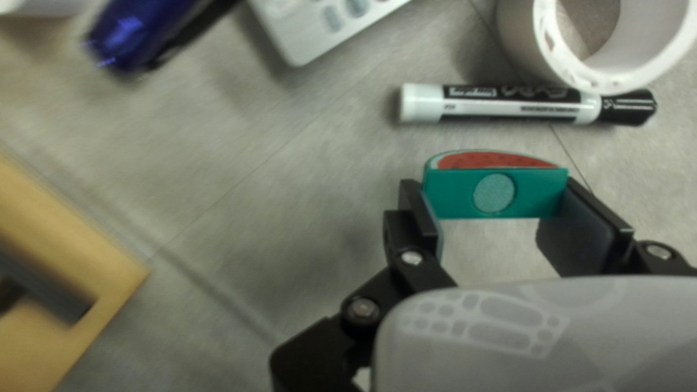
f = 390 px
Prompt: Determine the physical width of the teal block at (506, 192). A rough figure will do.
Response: 2 cm.

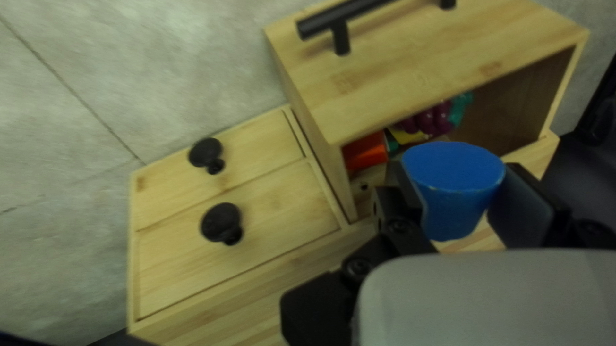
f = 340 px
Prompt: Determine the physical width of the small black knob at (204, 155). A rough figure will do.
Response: 3 cm.

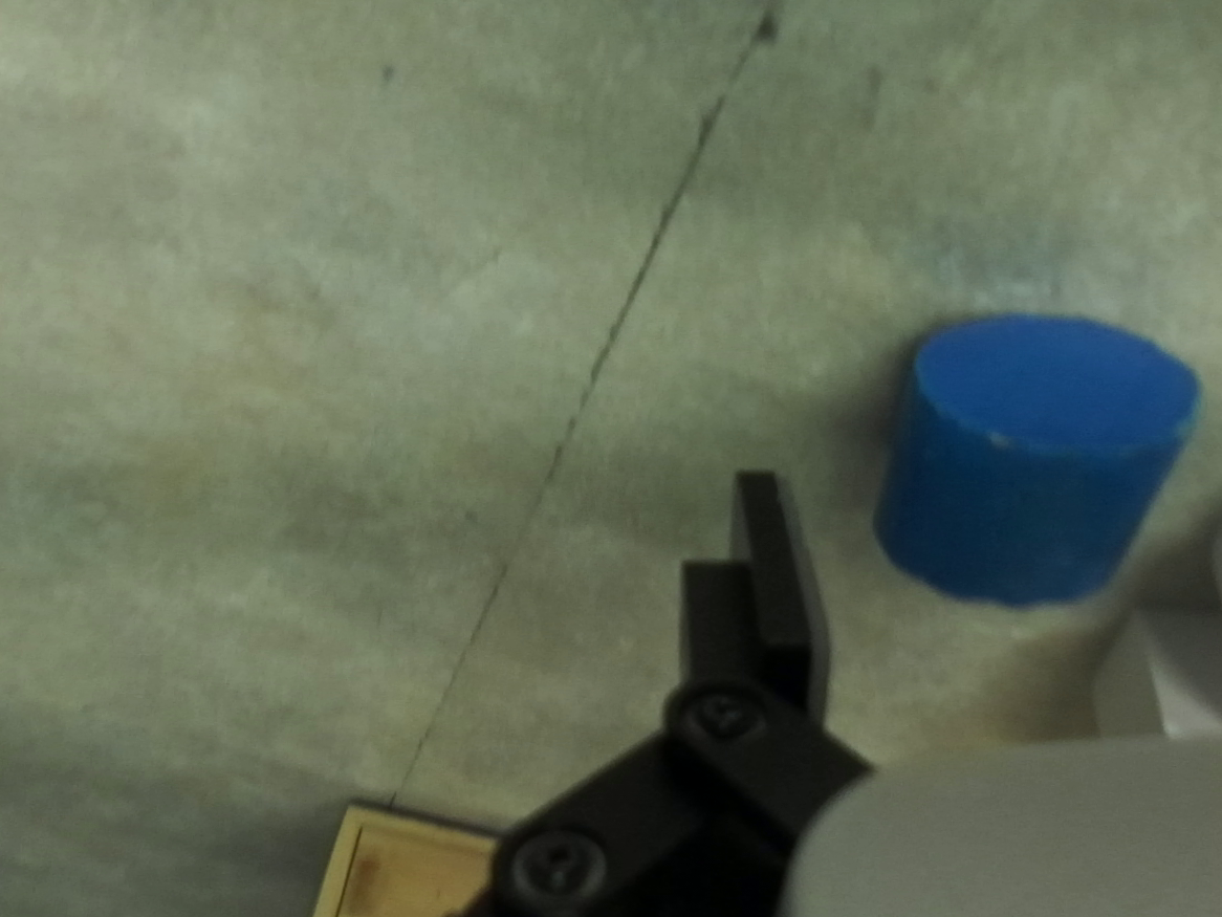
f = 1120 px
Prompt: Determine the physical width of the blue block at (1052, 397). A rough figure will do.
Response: 4 cm.

